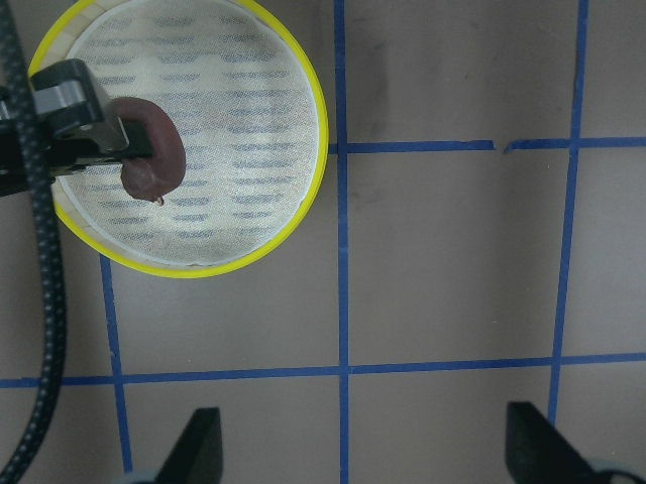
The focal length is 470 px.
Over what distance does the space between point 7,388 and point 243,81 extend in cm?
42.2

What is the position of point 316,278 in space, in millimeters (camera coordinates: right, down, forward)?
(-13, 42, 490)

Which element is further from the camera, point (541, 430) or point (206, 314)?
point (206, 314)

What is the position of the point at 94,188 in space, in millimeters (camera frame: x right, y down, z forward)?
(-188, -41, 373)

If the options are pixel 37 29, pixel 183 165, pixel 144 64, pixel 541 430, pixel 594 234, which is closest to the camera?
pixel 541 430

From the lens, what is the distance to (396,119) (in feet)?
1.512

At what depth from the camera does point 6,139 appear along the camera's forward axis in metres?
0.184

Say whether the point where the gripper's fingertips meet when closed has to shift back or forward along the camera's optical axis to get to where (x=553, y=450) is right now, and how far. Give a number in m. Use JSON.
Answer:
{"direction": "back", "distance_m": 0.043}

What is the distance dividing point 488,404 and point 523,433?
436 mm

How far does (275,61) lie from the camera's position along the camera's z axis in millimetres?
359

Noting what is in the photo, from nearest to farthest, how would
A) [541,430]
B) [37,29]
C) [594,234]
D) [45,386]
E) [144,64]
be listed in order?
1. [541,430]
2. [45,386]
3. [144,64]
4. [37,29]
5. [594,234]

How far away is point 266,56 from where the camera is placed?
14.13 inches

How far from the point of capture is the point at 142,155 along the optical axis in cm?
25.7

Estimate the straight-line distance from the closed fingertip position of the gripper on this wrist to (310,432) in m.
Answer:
0.400

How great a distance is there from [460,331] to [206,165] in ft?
1.050

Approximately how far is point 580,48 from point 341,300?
13.64 inches

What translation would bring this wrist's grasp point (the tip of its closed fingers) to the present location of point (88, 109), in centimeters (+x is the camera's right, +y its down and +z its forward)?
(-10.8, -11.2, 2.8)

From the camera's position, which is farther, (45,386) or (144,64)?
(144,64)

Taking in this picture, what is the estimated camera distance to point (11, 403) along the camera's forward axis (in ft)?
1.649

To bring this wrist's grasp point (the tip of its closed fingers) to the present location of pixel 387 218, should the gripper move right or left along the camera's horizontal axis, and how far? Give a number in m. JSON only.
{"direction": "right", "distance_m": 0.049}

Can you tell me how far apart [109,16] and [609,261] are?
0.526m

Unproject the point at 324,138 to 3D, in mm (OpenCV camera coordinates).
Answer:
(-3, -73, 341)

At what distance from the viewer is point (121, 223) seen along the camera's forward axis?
38.0 centimetres

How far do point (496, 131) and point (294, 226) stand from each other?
24.6 centimetres

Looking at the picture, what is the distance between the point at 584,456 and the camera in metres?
0.550

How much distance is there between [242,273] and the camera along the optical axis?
485mm

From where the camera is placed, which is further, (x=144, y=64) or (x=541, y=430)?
(x=144, y=64)
